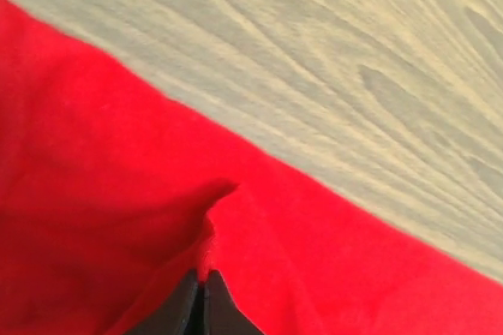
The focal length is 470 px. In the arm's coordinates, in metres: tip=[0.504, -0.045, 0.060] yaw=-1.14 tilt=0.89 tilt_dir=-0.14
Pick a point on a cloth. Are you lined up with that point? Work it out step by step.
Cloth: at (28, 197)
Going straight down, the gripper lands at: (154, 259)
Gap right in the image ≈ -0.044 m
Gap up in the image ≈ 0.027 m
Image right, in the arm's axes = (cos(yaw), sin(yaw)) = (cos(-1.14), sin(-1.14)) = (0.418, -0.909)
Image up, in the arm's axes = (-sin(yaw), cos(yaw)) = (0.909, 0.418)
Move = gap right * image right + gap up * image up = -0.044 * (0.418, -0.909) + 0.027 * (0.909, 0.418) = (0.006, 0.051) m
Target = tip + move = (0.504, -0.045) + (0.006, 0.051) = (0.510, 0.006) m
Distance to move = sqrt(0.006^2 + 0.051^2) = 0.051 m
Lined up (within 0.02 m)? 0.051 >= 0.02, so no
